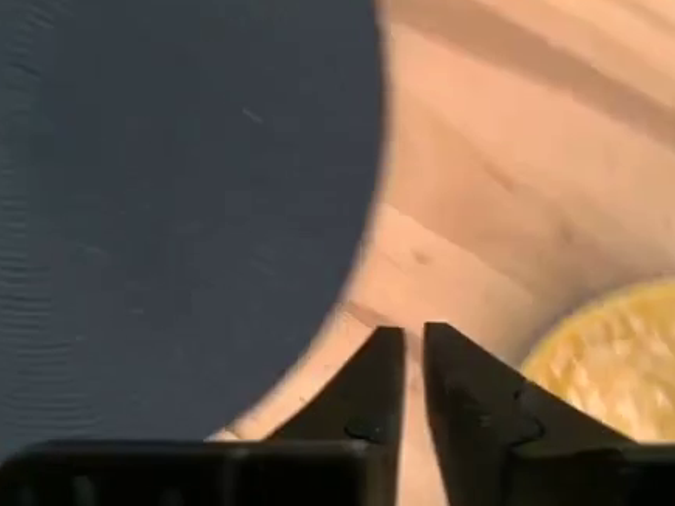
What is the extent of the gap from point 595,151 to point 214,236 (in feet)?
0.544

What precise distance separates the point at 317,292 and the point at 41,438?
167mm

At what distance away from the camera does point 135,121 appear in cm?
23.5

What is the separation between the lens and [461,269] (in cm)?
21.1

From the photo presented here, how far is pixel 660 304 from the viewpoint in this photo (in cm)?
19.5

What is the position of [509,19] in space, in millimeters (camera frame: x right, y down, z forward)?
(70, -94, 197)

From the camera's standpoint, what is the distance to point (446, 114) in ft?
0.676

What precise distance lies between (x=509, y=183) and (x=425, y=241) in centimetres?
4.2

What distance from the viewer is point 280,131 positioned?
0.220 metres

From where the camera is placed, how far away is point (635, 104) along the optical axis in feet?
0.623

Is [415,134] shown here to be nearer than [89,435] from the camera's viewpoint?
Yes

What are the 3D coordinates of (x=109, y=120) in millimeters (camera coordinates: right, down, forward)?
(-105, -61, 238)

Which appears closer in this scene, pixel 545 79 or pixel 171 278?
pixel 545 79

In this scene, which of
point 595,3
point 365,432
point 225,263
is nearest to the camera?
point 365,432

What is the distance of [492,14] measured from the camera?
0.199 m

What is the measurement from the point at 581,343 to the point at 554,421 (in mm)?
161

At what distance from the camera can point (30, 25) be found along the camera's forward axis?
24.3 centimetres

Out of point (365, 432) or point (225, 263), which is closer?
point (365, 432)

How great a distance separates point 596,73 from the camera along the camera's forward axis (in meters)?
0.192

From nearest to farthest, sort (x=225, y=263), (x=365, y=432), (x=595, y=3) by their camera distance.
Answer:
(x=365, y=432) < (x=595, y=3) < (x=225, y=263)

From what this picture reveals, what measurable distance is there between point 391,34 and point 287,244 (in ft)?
0.325

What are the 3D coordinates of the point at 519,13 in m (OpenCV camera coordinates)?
(0.073, -0.096, 0.196)

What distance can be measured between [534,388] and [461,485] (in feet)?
0.072
